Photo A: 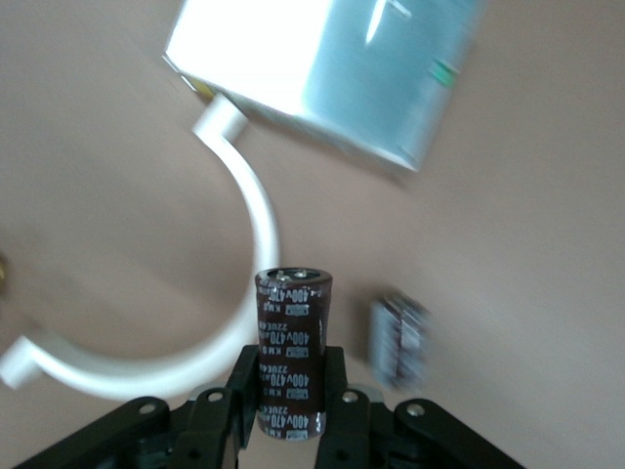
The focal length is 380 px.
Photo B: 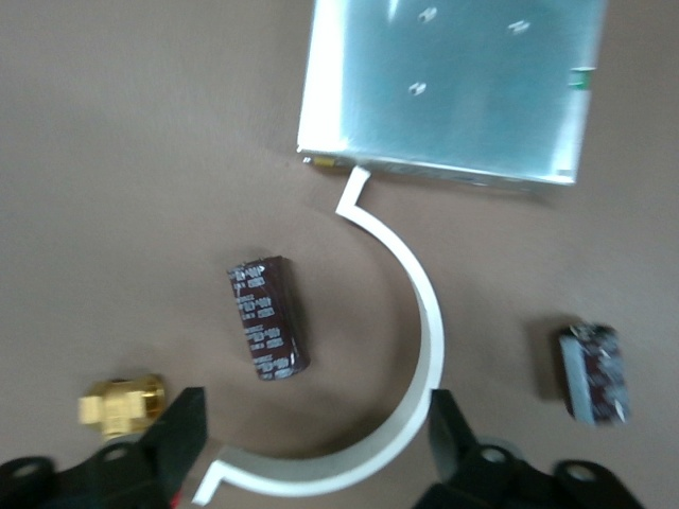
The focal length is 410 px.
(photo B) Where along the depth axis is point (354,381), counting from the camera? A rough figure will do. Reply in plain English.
Its depth is about 24 cm.
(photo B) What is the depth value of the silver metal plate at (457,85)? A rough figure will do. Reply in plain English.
I'd estimate 19 cm.
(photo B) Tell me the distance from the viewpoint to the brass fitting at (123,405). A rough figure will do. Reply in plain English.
Estimated at 22 cm.
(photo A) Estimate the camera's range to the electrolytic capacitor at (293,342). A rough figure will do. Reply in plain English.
Maybe 14 cm.
